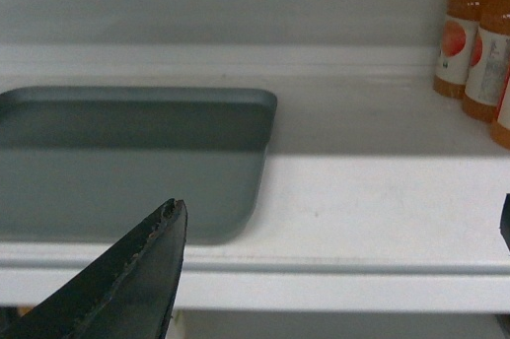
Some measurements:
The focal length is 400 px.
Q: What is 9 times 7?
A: 63
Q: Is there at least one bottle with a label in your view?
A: Yes, there are labelled bottles at the upper right.
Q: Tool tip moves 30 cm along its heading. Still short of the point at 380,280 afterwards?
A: no
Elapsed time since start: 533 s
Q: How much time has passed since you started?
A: 533 seconds have passed since I started.
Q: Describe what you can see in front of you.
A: A dark grey-green tray with rounded corners rests on the left part of a white shelf. A few orange-brown bottles with pale labels stand at the upper right, and the rest of the shelf is mostly empty. Dark gripper fingers show at the edges of the view.
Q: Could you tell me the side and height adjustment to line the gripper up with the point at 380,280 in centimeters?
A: It needs 4.0 cm to the right and 16.7 cm down.
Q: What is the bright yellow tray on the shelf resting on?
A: The tray is dark grey-green; it's on a white shelf.
